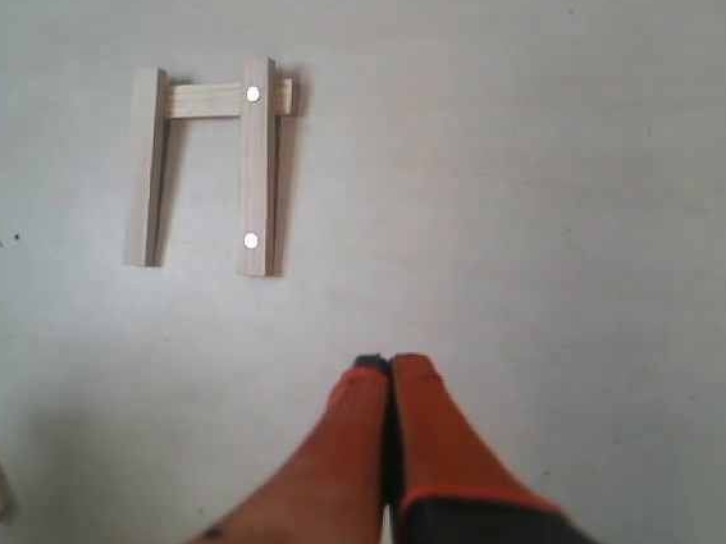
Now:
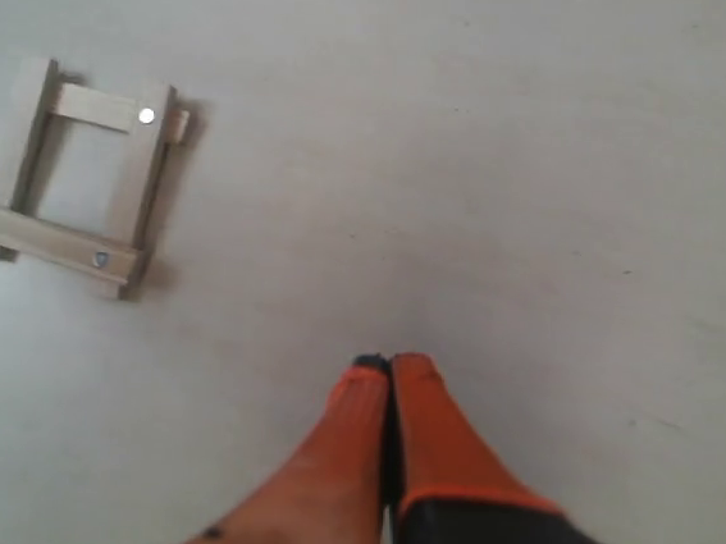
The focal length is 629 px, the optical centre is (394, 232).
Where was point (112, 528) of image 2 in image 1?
hidden
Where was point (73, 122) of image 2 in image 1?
[190, 121]
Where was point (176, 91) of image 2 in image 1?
[274, 62]
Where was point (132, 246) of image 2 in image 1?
[267, 224]
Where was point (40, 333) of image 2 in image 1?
[204, 323]
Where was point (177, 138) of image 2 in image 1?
[286, 109]
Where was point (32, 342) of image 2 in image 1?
[199, 332]
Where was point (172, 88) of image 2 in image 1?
[270, 61]
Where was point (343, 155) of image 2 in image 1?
[453, 84]
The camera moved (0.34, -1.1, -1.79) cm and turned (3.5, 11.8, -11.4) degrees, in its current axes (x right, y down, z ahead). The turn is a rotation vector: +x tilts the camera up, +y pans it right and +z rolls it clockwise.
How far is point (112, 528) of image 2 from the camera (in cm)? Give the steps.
Match in image 1: hidden, so can't triangulate
Depth: about 28.2 cm
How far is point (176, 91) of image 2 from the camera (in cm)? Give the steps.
Match in image 1: (274, 62)
Lens distortion: small
Without the rotation = (274, 62) rotated by (-3.5, -11.8, 11.4) degrees = (171, 60)
Shift in y = 60 - 91 = -31 px
Pixels from centre = 60 - 232 = -172 px
Depth = (focal length * move down - pixels from centre * move ahead) / shift = (629 * (-1.1) - (-172) * (-1.79)) / (-31) = (-691.9 - 307.88) / (-31) = -999.78 / (-31) = 32.3 cm
